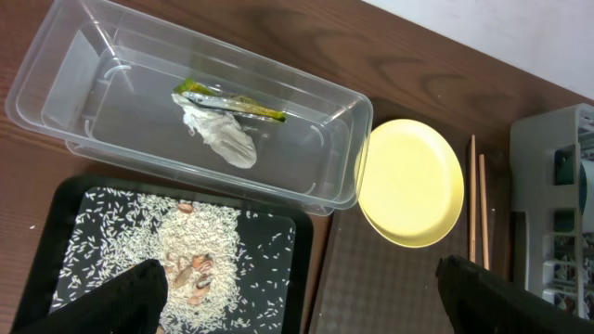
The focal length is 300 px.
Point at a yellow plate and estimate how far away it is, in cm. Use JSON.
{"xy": [411, 198], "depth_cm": 45.0}
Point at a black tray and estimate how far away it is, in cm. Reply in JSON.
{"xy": [42, 282], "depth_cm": 29.9}
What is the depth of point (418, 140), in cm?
46.8
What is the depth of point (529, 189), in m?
0.48
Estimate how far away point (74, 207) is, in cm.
32.4
